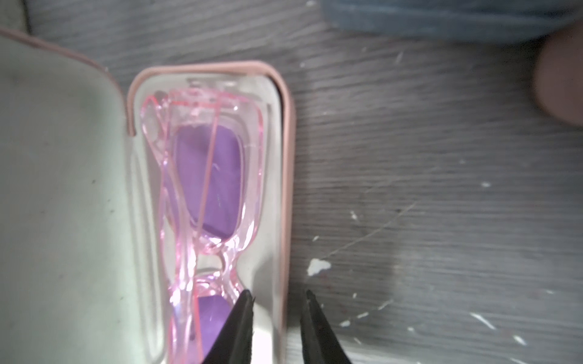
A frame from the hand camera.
Depth reading at the point at (x=154, y=216)? Use metres. Tell me briefly.
0.099 m from the camera.

Range to the point at (x=523, y=284)? Use metres. Answer in a sentence.
The point at (x=523, y=284) sits about 0.072 m away.

Depth difference? the point at (x=368, y=274) vs. the point at (x=481, y=89). Use metres. Tell me briefly.
0.021 m.

Is the point at (x=282, y=68) out past 0.2 m from the camera? True or false?
False.

Checking: how far is the point at (x=203, y=48) from the point at (x=523, y=284)? Use metres. Tell me briefly.
Around 0.144 m.

Please give distance of the point at (x=356, y=112) from the point at (x=368, y=274). Use metres. Tell me briefly.
Around 0.061 m, point to point.

